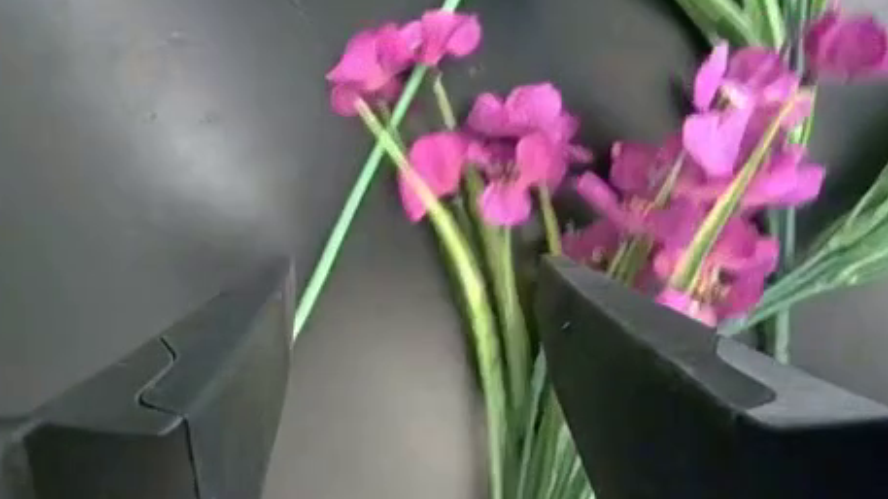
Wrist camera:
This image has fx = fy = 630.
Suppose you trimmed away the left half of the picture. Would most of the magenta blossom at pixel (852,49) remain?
Yes.

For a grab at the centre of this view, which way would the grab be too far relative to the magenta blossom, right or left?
Left.

